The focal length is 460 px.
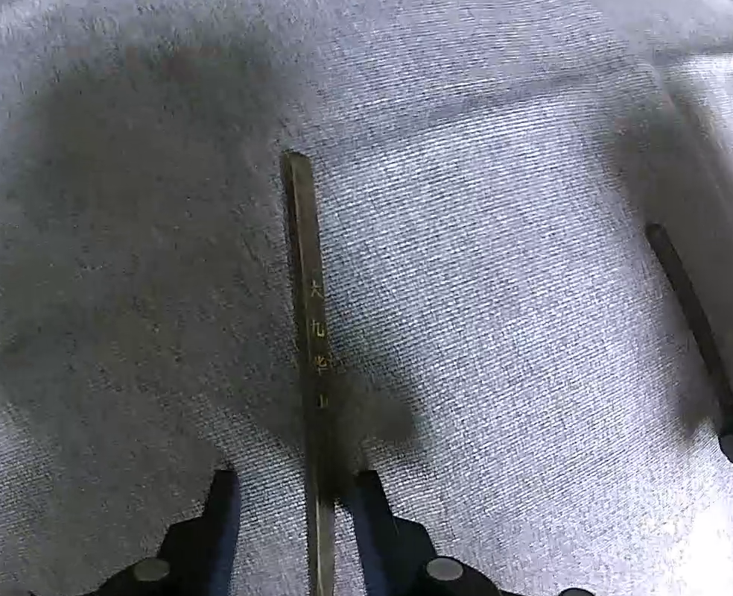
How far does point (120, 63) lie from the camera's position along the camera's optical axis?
0.354 ft

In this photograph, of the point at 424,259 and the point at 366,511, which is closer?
the point at 366,511

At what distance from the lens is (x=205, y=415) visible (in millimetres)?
110

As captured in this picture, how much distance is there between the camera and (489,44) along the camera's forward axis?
12.5 cm

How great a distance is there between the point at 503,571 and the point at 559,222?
109 mm

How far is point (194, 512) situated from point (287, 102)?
0.379 feet

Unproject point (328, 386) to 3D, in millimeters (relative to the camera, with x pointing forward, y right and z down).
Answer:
(115, -9, 22)

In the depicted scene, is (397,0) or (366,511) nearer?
(366,511)

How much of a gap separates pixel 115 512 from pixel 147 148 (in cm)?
10.3

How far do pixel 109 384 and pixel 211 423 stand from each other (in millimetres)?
30

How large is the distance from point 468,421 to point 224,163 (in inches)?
3.75

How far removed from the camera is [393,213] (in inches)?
4.67

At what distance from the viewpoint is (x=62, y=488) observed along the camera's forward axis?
0.10 metres

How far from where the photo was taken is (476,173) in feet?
0.40

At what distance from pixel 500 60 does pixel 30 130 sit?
143 millimetres

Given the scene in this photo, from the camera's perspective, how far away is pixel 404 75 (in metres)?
0.12

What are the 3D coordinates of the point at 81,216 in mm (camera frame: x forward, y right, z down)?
(106, -76, -25)

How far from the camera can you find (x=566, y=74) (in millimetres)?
129

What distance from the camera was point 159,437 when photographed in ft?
0.35

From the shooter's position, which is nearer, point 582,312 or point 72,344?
point 72,344

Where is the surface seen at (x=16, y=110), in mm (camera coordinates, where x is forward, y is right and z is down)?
(102, -103, -64)
